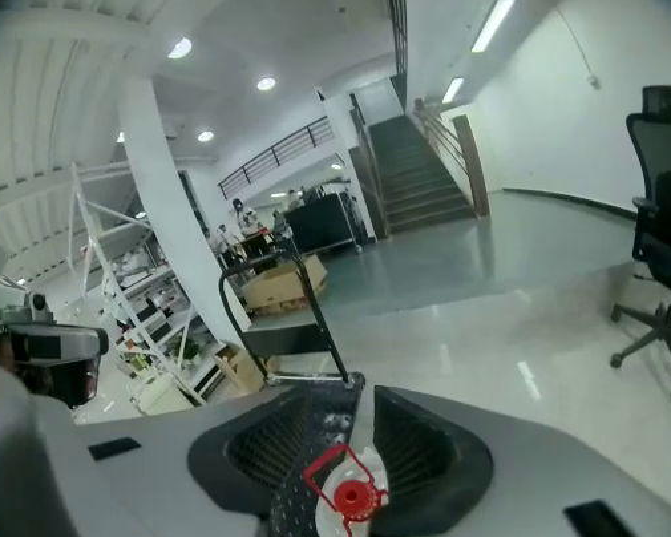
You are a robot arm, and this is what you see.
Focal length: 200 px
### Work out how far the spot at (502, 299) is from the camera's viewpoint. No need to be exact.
3 ft

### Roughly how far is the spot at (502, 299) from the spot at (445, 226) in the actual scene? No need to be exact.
6 ft

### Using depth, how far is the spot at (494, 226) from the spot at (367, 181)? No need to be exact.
5 ft

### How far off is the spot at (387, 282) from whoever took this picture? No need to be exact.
5 ft

